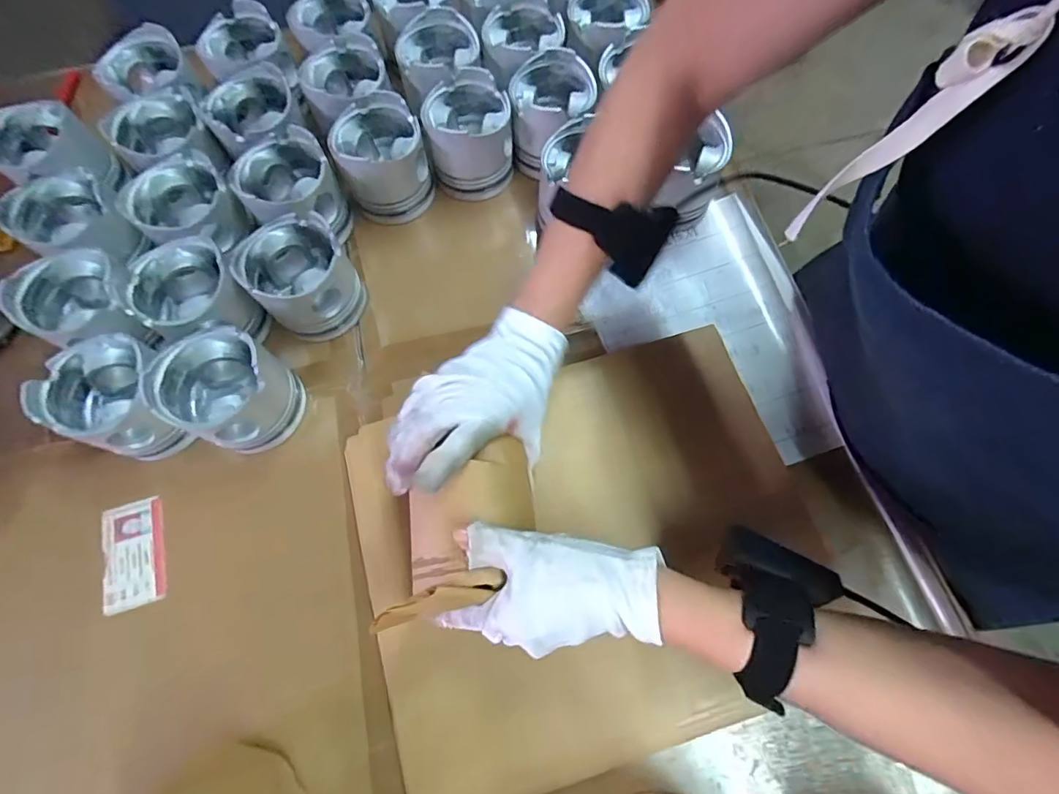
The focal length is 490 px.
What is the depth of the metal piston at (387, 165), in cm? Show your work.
Edge pixels: (358, 99), (410, 221)
True span ≈ 14.3 cm
Span in the image = √((410 - 358)² + (221 - 99)²) = 133 px
Depth = focal length · true span / span in the image = 490 · 14.3 / 133 = 52.7 cm
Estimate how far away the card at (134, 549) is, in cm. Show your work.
Edge pixels: (130, 502), (133, 609)
True span ≈ 9.5 cm
Span in the image = √((133 - 130)² + (609 - 502)²) = 107 px
Depth = focal length · true span / span in the image = 490 · 9.5 / 107 = 43.5 cm
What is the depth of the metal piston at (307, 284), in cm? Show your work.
Edge pixels: (262, 225), (343, 333)
True span ≈ 13.1 cm
Span in the image = √((343 - 262)² + (333 - 225)²) = 135 px
Depth = focal length · true span / span in the image = 490 · 13.1 / 135 = 47.5 cm
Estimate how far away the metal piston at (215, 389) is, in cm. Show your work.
Edge pixels: (157, 355), (296, 429)
True span ≈ 14.1 cm
Span in the image = √((296 - 157)² + (429 - 355)²) = 157 px
Depth = focal length · true span / span in the image = 490 · 14.1 / 157 = 44.0 cm
